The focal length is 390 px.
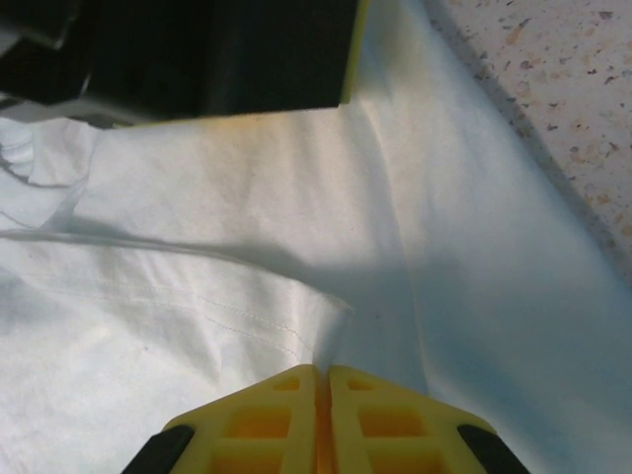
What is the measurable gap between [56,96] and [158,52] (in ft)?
0.063

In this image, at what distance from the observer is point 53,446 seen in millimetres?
179

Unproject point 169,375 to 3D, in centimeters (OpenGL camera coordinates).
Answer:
(-6.2, -5.6, -16.0)

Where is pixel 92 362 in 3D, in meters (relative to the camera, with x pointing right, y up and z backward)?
(-0.103, -0.056, -0.175)

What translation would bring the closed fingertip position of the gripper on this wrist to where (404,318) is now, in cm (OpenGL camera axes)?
(2.6, 1.0, -3.0)

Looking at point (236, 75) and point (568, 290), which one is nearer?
point (236, 75)

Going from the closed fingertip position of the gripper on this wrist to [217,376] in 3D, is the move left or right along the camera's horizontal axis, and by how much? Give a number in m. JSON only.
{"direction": "left", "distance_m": 0.040}

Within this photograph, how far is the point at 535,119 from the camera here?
11.6cm

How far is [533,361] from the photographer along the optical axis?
0.109m

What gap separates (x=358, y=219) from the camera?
0.442 ft

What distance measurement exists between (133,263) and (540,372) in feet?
0.495

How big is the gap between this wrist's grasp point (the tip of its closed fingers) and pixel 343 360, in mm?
36

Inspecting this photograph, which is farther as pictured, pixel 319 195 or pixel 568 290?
pixel 319 195

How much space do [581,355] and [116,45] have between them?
13.1 centimetres

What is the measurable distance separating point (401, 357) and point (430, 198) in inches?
2.06

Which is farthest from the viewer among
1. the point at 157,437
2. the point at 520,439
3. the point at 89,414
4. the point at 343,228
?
the point at 89,414

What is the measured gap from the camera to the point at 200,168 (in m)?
0.158

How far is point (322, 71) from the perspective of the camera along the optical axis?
0.090 m

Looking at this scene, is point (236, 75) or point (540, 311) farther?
point (540, 311)

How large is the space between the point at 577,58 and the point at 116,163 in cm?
18.2

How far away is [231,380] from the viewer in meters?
0.146

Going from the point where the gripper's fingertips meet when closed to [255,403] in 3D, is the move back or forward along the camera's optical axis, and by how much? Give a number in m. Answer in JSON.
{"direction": "back", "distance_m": 0.022}

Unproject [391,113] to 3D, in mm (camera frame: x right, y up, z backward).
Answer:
(26, 45, -135)

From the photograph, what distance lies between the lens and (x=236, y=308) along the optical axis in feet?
0.480

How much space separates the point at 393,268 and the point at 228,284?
6.3 cm

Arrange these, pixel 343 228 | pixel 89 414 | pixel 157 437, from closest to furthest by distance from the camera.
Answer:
pixel 157 437
pixel 343 228
pixel 89 414

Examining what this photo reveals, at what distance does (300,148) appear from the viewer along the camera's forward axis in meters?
0.145
